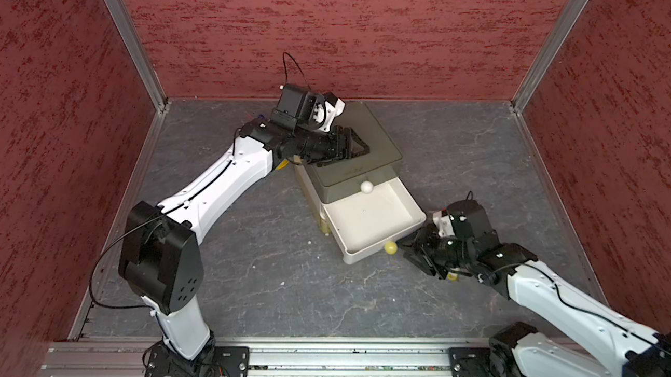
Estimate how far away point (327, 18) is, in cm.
102.5
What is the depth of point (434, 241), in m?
0.755
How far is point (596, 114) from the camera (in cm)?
93.2
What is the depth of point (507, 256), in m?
0.617
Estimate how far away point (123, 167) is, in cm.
105.8
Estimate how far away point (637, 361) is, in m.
0.421
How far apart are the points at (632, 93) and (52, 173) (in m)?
1.251
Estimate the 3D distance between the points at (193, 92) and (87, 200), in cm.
48.7
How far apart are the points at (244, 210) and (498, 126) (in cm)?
81.6
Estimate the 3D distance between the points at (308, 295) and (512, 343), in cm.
41.2
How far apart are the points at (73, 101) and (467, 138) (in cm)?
105.2
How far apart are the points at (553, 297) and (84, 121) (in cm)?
98.6
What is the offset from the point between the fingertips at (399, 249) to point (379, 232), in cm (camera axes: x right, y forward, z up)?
-4.1, 2.6, 3.1
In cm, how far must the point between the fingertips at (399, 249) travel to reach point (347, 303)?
16.7
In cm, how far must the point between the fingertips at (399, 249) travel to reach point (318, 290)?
20.7
